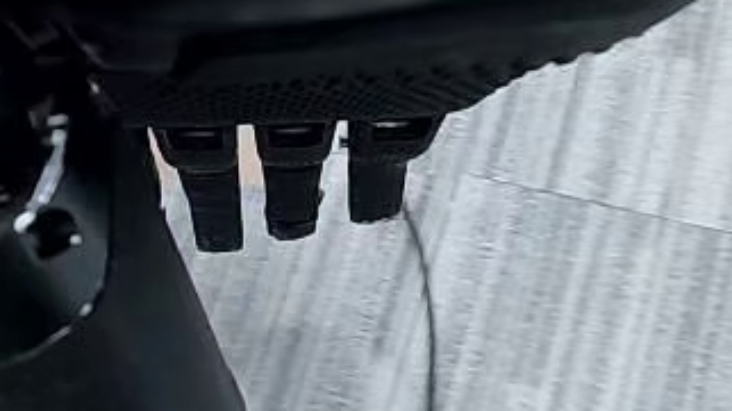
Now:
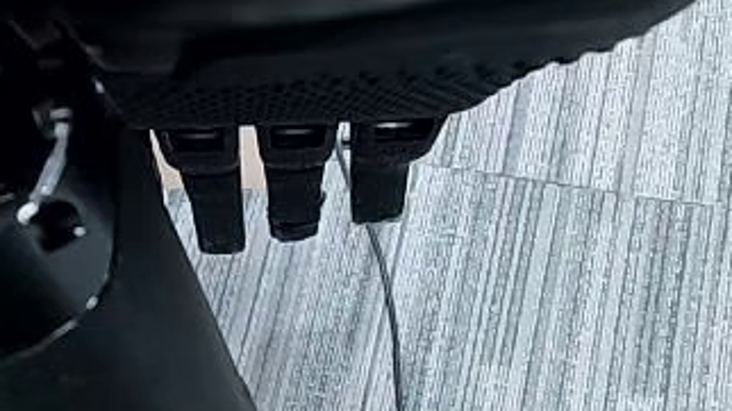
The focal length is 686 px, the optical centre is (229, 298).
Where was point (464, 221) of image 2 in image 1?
[502, 235]
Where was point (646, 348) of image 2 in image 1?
[678, 378]
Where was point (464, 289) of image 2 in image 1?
[497, 304]
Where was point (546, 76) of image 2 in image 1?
[591, 90]
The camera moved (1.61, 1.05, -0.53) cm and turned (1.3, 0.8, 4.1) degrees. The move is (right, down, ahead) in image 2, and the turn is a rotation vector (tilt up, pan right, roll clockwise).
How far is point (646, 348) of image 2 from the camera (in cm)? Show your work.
Match in image 1: (678, 378)
Lens distortion: small
Without the rotation = (678, 378) rotated by (-1.3, -0.8, -4.1) degrees = (671, 361)
Disparity in x = 671 - 646 = 25 px
Pixels from centre = 671 - 229 = 442 px
Depth = (focal length * move right - pixels from centre * move ahead) / disparity = (686 * 1.61 - 442 * (-0.53)) / 25 = (1104.46 - (-234.26)) / 25 = 1338.72 / 25 = 53.5 cm
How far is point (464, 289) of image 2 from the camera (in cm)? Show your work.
Match in image 1: (497, 304)
Lens distortion: small
Without the rotation = (497, 304) rotated by (-1.3, -0.8, -4.1) degrees = (486, 301)
Disparity in x = 486 - 464 = 22 px
Pixels from centre = 486 - 229 = 257 px
Depth = (focal length * move right - pixels from centre * move ahead) / disparity = (686 * 1.61 - 257 * (-0.53)) / 22 = (1104.46 - (-136.21)) / 22 = 1240.67 / 22 = 56.4 cm
